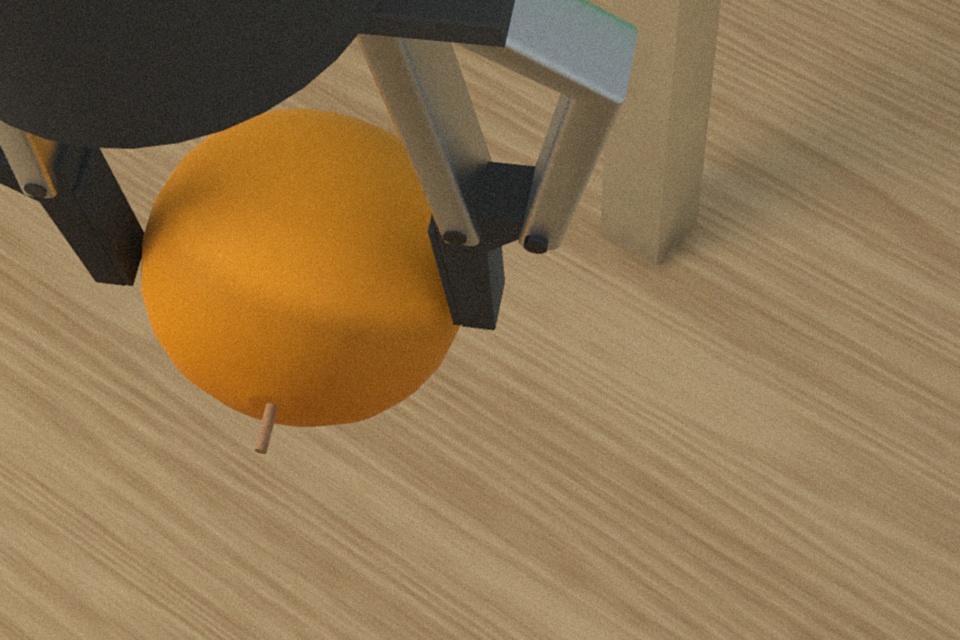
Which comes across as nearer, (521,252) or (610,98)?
(610,98)

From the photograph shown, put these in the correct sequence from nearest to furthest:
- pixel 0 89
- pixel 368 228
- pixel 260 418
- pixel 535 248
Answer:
1. pixel 0 89
2. pixel 535 248
3. pixel 368 228
4. pixel 260 418

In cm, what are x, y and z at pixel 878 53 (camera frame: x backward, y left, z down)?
(-192.5, -37.3, -24.9)

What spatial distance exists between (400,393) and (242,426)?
1.240 metres

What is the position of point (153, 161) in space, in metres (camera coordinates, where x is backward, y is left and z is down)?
(-1.842, 0.292, -0.142)

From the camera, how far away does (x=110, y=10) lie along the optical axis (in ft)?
0.901

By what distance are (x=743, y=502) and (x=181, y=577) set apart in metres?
0.436

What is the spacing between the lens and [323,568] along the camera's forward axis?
1.562m

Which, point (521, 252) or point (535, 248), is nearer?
point (535, 248)

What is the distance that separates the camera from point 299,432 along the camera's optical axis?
1.645 m

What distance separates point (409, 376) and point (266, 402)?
0.097ft

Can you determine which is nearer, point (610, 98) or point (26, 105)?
point (26, 105)

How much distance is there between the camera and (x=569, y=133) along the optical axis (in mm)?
338

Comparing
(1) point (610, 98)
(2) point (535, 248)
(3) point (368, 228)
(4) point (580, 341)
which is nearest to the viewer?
(1) point (610, 98)

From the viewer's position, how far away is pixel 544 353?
5.562 ft

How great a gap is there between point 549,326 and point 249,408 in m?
1.295

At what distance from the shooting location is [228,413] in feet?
5.439

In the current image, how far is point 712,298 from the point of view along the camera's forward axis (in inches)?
68.20

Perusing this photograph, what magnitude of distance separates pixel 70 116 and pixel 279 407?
130mm

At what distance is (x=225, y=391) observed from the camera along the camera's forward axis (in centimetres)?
41.9

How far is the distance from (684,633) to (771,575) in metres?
0.085

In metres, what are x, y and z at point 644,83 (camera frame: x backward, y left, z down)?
(-1.610, -0.129, -0.185)

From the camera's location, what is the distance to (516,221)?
37.3 centimetres
